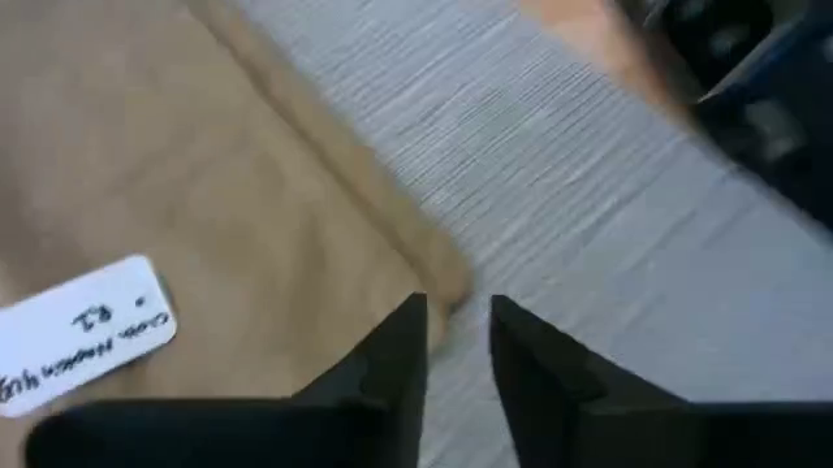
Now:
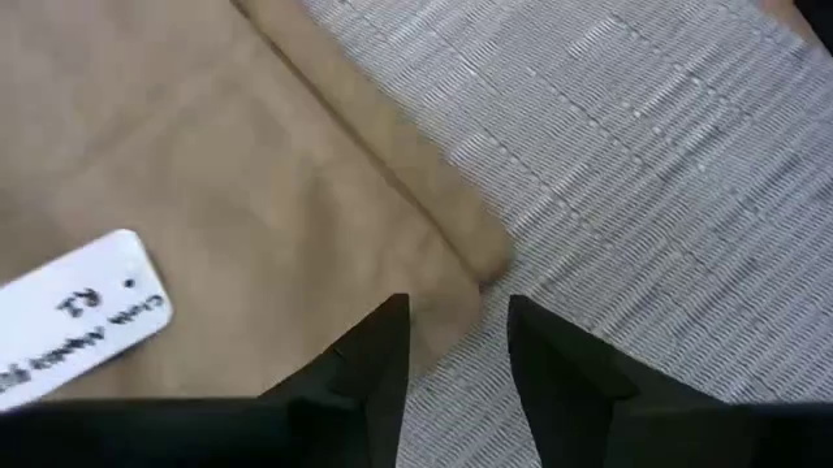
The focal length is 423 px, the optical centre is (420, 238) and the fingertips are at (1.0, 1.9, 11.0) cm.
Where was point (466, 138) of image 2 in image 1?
[435, 194]
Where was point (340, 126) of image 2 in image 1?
[335, 179]
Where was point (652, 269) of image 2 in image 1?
[584, 300]
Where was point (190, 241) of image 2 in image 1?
[197, 267]
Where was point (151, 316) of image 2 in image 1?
[157, 332]
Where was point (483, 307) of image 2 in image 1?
[448, 329]
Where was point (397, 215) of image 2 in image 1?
[379, 252]
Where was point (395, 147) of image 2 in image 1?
[381, 197]
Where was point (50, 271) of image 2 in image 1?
[69, 288]
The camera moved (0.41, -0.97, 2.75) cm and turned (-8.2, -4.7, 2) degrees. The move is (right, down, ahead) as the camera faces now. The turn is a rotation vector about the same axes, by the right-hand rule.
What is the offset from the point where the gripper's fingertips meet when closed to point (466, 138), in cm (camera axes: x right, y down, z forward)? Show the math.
In image 1: (435, 194)
Lens distortion: small
Corrected for the turn = (435, 194) rotated by (8.2, 4.7, -2) degrees = (468, 130)
Parallax in y = 130 − 138 = -8 px, too small to triangulate
Depth by eye ≈ 12.8 cm
Right of the camera = (x − centre x) × depth ÷ focal length = (466 − 420) × 12.8 ÷ 423 = 1.4 cm
Down from the camera = (y − centre y) × depth ÷ focal length = (138 − 238) × 12.8 ÷ 423 = -3.0 cm
Offset = (right, down, depth) − fingertips = (1.4, -3.0, 12.8) − (1.0, 1.9, 11.0) = (0.4, -4.9, 1.8) cm
Would the fingertips close on that exact spot? no
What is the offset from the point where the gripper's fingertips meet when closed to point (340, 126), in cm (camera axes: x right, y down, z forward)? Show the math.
In image 1: (335, 179)
Lens distortion: small
Corrected for the turn = (335, 179) rotated by (8.2, 4.7, -2) degrees = (366, 119)
Parallax in x = 366 − 340 = 26 px
Pixels from centre = 366 − 420 = -54 px
Depth = (focal length × move right − pixels from centre × move ahead) ÷ parallax = (423 × 0.41 − (-54) × 2.75) ÷ 26 = (173.43 − (-148.5)) ÷ 26 = 321.93 ÷ 26 = 12.4 cm
Right of the camera = (x − centre x) × depth ÷ focal length = (340 − 420) × 12.4 ÷ 423 = -2.3 cm
Down from the camera = (y − centre y) × depth ÷ focal length = (126 − 238) × 12.4 ÷ 423 = -3.3 cm
Offset = (right, down, depth) − fingertips = (-2.3, -3.3, 12.4) − (1.0, 1.9, 11.0) = (-3.3, -5.2, 1.4) cm
Would the fingertips close on that exact spot? no
